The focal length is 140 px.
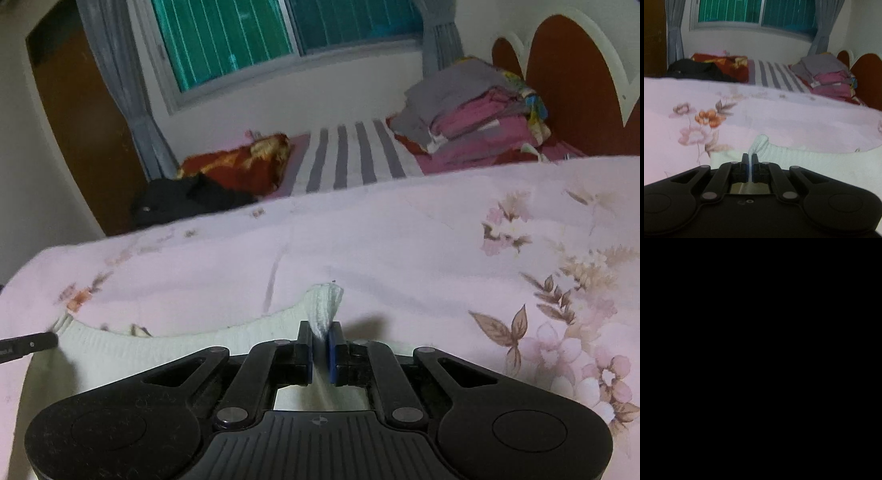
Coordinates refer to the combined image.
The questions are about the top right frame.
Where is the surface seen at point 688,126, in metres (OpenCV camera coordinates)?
(-0.129, 0.013, 0.211)

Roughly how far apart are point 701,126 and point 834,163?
249mm

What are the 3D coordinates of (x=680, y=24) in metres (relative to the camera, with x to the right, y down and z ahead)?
(-0.970, -1.189, 1.123)

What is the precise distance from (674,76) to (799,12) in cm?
166.6

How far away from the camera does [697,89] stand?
31.3cm

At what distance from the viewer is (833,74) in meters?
1.157

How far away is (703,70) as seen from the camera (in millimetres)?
844

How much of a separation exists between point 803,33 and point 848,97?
41.68 inches

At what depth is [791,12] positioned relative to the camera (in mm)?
1324

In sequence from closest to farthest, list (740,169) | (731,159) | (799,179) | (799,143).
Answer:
(799,179), (740,169), (731,159), (799,143)

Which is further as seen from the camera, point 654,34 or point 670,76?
point 654,34

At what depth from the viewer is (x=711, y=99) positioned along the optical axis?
284 millimetres

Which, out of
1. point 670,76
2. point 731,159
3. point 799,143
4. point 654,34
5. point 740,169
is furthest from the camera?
point 654,34

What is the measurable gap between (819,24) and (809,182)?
1912 mm

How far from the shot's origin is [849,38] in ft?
4.416

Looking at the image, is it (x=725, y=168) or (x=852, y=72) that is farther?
(x=852, y=72)

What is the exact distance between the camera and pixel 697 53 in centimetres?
116.7

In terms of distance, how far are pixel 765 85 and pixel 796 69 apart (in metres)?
0.652

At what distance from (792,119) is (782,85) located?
2.867 ft

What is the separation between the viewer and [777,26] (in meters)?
1.444

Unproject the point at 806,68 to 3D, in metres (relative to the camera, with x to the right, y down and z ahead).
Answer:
(0.481, -0.544, 1.360)

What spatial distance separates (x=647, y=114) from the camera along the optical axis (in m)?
0.208

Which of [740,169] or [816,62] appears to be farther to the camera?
[816,62]
